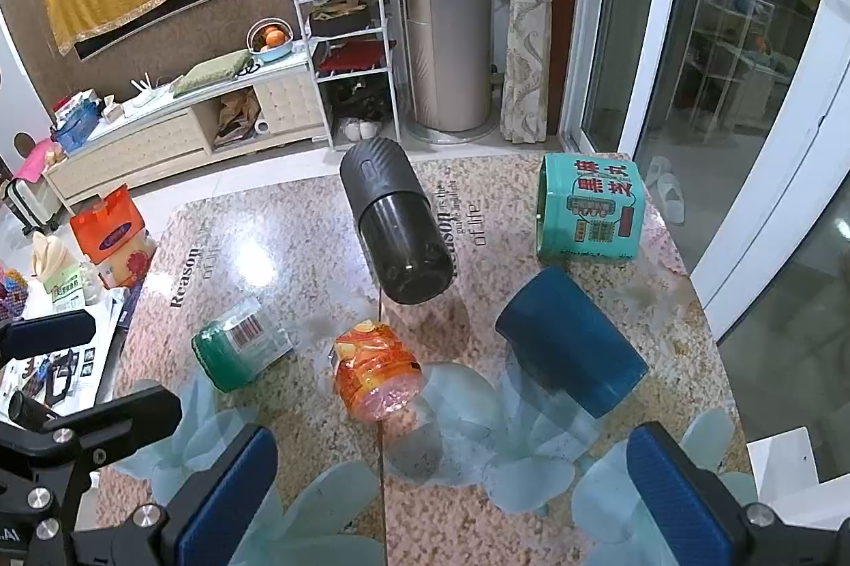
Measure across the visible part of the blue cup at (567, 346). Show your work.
Actual span: about 11.3 cm
Edge pixels: (518, 291), (619, 403)
Span in the image = sqrt((619 - 518)^2 + (403 - 291)^2) = 151 px
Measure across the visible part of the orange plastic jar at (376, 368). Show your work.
Actual span: about 6.3 cm
Edge pixels: (336, 391), (409, 351)
Span in the image = sqrt((409 - 336)^2 + (391 - 351)^2) = 83 px
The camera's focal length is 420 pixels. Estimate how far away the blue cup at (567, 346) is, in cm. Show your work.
Depth = focal length * actual span / span in the image = 420 * 11.3 / 151 = 31.4 cm
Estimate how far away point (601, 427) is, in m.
0.321
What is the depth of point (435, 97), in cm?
155.4
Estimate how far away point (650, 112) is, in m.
0.976
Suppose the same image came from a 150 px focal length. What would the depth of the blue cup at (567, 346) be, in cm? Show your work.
Depth = focal length * actual span / span in the image = 150 * 11.3 / 151 = 11.2 cm
